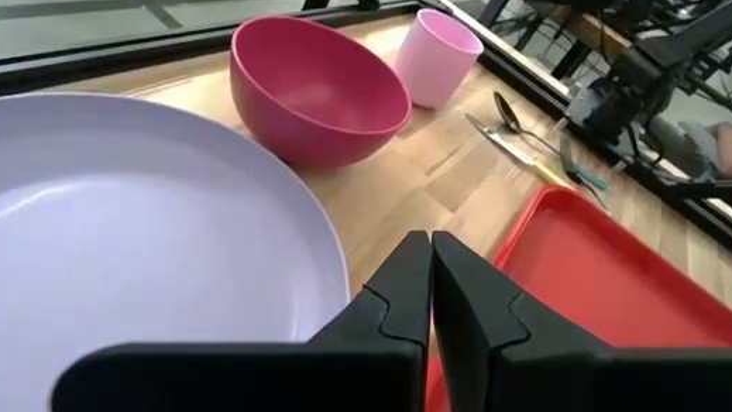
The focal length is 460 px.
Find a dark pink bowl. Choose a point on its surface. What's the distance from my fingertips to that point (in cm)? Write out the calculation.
Where the fingertips would meet: at (436, 255), depth ≈ 11.0 cm
Dark pink bowl: at (320, 93), depth ≈ 43.1 cm
Ahead = object depth - fingertip depth = 43.1 - 11.0 = 32.1 cm
Right of the fingertips ≈ -7.9 cm
Down from the fingertips ≈ -9.6 cm
Straight-line distance = √(ahead² + right² + down²) = √(32.1² + (-7.9)² + (-9.6)²) = 34.4 cm
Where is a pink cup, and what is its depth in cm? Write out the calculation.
Pixel: (442, 50)
Edges: (405, 41), (462, 80)
Span in pixels = √((462 - 405)² + (80 - 41)²) = 69 px
Actual span ≈ 7.9 cm
Distance = focal length × actual span / span in pixels = 460 × 7.9 / 69 = 52.7 cm
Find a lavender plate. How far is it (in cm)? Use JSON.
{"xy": [134, 230], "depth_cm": 27.9}
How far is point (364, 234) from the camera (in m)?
0.367
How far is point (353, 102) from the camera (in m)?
0.430
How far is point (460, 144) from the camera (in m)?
0.541
